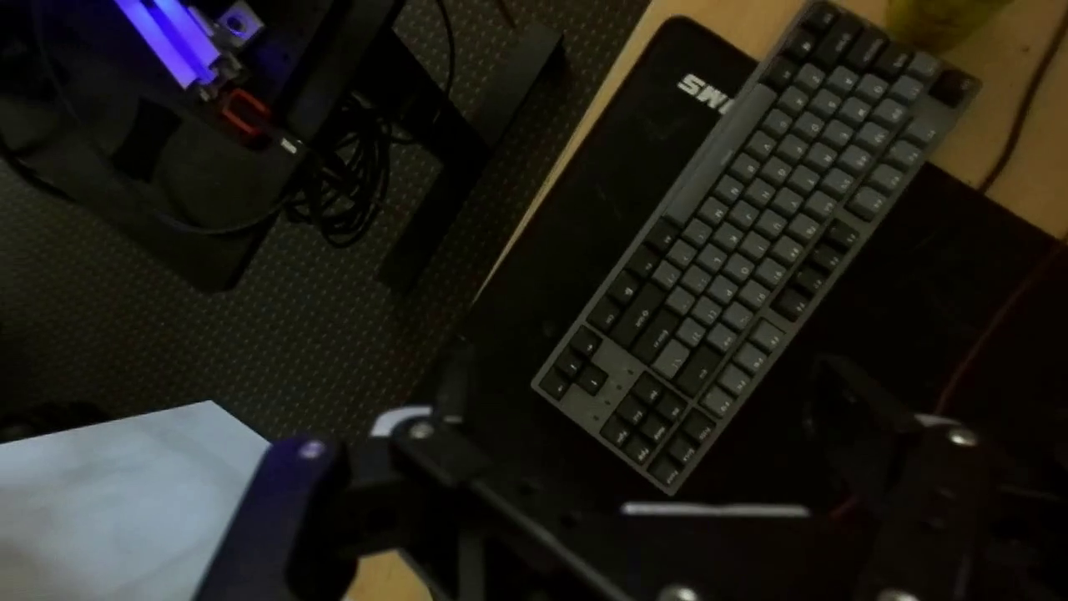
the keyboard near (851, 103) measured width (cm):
13.1
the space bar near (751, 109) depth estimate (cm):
44.0
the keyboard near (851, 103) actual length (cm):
34.6
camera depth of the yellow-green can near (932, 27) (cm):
42.0
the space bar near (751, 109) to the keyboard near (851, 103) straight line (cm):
6.6
